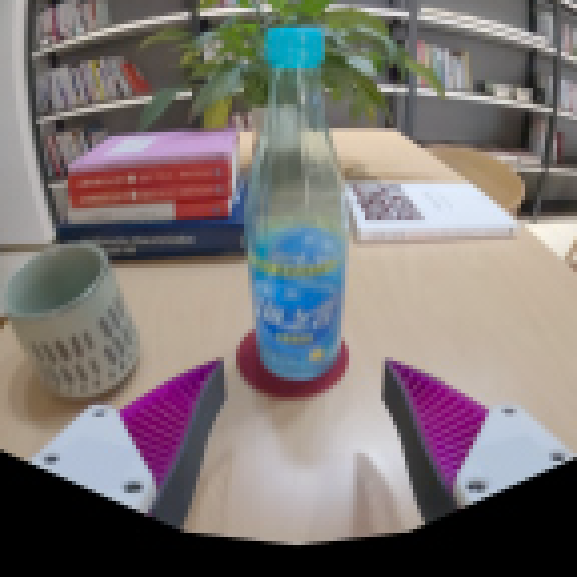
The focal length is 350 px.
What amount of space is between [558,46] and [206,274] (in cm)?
242.5

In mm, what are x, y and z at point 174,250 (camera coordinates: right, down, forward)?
(-133, -41, 392)

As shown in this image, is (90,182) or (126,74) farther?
(126,74)

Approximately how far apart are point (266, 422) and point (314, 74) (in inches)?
8.58

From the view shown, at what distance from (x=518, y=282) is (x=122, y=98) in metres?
2.017

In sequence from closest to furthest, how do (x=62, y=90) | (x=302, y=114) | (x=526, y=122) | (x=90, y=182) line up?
(x=302, y=114)
(x=90, y=182)
(x=62, y=90)
(x=526, y=122)

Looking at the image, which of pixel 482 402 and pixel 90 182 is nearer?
pixel 482 402

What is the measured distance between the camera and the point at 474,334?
28.4cm

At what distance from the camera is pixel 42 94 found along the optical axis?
4.842 feet

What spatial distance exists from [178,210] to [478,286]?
0.343m

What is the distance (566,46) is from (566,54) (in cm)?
17.6

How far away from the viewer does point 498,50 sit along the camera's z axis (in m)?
1.564

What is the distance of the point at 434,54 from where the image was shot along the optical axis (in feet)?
4.874

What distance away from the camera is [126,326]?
24.7cm

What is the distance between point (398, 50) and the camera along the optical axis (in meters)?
0.442

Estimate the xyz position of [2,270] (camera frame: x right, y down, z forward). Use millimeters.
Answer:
(-1866, -9, 1693)

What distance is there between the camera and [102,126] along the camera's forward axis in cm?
183.8

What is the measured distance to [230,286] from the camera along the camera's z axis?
0.358 meters

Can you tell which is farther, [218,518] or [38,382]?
[38,382]

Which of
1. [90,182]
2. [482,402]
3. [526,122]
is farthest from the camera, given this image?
[526,122]

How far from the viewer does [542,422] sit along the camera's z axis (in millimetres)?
196

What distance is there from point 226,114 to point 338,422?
2.213ft

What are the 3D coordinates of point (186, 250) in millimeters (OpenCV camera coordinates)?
(-118, -41, 393)
